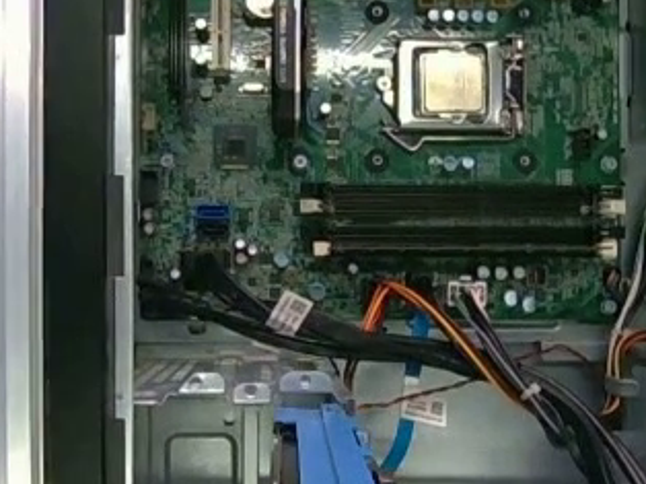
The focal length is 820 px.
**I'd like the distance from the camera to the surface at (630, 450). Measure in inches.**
15 in

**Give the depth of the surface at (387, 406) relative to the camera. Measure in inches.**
14 in

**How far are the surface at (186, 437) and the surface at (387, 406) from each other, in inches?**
5 in

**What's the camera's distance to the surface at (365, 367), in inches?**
15 in

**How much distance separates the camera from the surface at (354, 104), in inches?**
16 in

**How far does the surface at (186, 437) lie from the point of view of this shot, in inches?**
16 in

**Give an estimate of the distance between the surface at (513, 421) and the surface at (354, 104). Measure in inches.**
7 in

